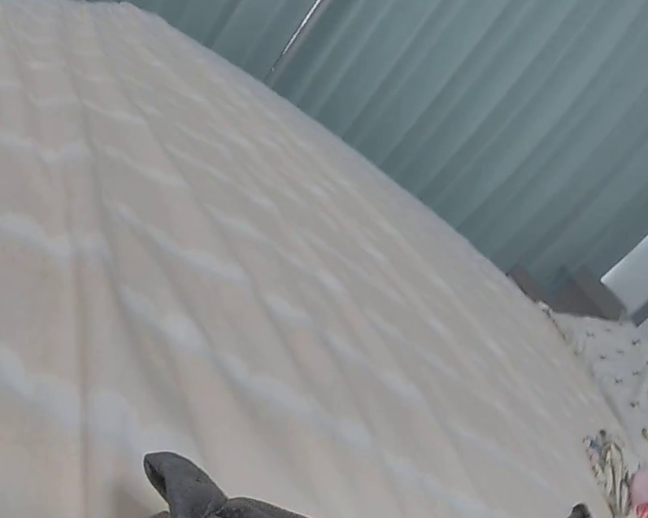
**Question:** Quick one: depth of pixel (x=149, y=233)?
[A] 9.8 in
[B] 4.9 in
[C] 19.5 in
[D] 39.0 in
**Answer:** A

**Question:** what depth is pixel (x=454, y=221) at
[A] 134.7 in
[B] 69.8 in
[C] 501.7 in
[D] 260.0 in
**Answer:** B

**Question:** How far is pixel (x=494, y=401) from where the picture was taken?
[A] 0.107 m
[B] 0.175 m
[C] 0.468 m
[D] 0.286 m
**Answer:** C

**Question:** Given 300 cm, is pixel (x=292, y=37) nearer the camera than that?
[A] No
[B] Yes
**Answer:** B

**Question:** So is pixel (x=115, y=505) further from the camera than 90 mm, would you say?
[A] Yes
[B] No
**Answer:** A

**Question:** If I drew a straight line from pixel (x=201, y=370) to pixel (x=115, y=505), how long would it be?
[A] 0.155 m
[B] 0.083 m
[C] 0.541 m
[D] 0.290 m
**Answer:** B

